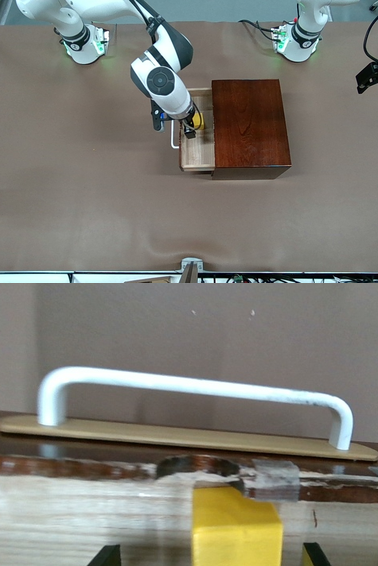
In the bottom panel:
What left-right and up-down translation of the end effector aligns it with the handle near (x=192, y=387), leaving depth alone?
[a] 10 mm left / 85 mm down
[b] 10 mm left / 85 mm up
b

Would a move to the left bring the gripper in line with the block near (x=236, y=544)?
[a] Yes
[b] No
b

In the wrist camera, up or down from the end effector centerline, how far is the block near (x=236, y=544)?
3 mm up

